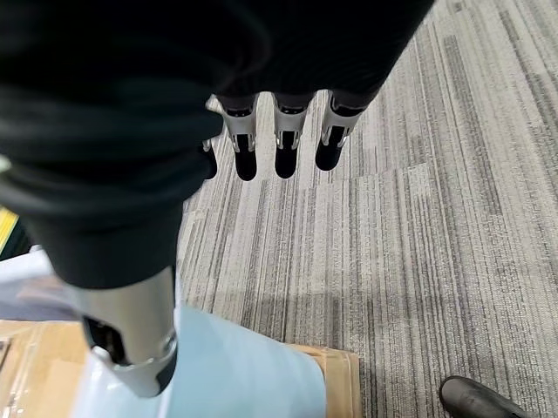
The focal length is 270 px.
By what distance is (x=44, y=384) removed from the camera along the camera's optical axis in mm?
149

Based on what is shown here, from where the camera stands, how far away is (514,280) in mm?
432

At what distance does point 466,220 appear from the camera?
1.630ft

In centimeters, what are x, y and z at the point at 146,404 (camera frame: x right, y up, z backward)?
(-4.7, -7.2, -10.9)

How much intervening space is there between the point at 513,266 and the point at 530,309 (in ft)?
0.22

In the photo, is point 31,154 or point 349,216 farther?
point 349,216

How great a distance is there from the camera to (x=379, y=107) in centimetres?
67.2

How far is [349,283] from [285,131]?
43.4cm

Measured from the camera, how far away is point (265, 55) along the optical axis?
0.208 feet

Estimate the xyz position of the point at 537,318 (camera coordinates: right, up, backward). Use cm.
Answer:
(40.0, -14.1, -40.1)

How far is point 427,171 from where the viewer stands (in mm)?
562

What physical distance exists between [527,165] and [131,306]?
66.5 cm

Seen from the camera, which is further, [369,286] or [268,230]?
[268,230]

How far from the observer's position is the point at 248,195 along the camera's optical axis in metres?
0.74

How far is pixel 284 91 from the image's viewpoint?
8.1cm

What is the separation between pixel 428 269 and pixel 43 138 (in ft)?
1.83
